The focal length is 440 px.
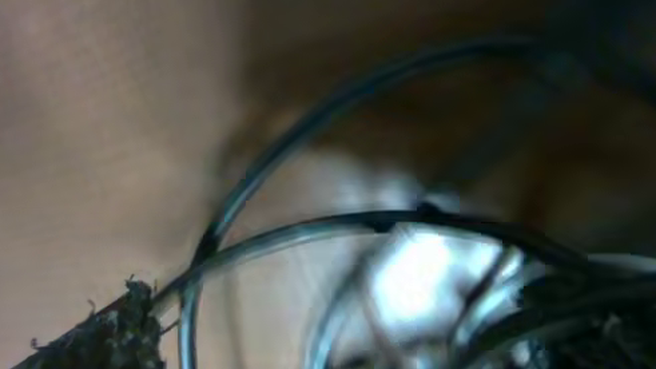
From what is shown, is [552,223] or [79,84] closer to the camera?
[552,223]

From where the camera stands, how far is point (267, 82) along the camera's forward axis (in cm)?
10.0

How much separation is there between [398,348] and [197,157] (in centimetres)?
7.4

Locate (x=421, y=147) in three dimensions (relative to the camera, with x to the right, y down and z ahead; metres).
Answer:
(0.021, -0.008, 0.095)

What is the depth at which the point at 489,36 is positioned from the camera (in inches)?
3.23

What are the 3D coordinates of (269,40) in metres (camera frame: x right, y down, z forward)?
(-0.013, -0.032, 0.096)

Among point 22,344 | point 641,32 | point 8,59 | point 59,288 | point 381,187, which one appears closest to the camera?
point 641,32

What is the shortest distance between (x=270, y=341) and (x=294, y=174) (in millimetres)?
56

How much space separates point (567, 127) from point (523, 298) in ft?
0.12

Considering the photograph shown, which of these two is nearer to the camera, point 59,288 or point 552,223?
point 552,223

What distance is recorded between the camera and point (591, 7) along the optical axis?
2.95 inches

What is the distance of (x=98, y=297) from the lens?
0.15m

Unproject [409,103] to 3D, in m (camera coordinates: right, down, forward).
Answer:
(0.017, -0.017, 0.092)

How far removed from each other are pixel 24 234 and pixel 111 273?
0.04 meters

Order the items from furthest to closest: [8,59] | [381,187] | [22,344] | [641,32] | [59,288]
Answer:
[22,344] > [59,288] > [8,59] > [381,187] > [641,32]

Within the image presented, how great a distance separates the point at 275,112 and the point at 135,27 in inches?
1.65

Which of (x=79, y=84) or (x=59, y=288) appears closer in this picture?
(x=79, y=84)

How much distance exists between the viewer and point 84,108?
121 mm

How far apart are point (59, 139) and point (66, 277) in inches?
2.12

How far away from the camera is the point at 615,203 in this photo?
0.284 feet

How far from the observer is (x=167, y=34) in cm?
10.3

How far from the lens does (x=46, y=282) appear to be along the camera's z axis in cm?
16.0

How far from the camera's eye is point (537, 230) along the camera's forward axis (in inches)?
3.69
